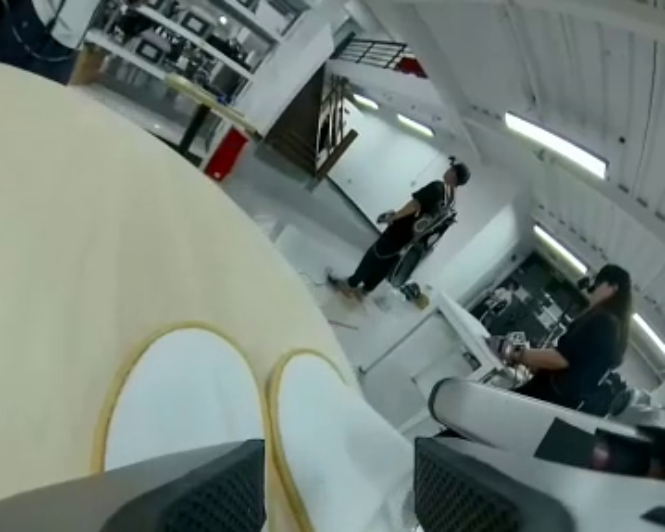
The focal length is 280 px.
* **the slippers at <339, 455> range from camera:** 22.0 cm
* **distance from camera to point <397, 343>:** 184.1 cm
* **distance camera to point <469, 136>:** 418.8 cm
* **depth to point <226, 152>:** 264.6 cm
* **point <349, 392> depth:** 30.4 cm
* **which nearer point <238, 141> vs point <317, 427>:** Point <317, 427>
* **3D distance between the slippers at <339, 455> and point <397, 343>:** 171.9 cm
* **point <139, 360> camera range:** 17.1 cm
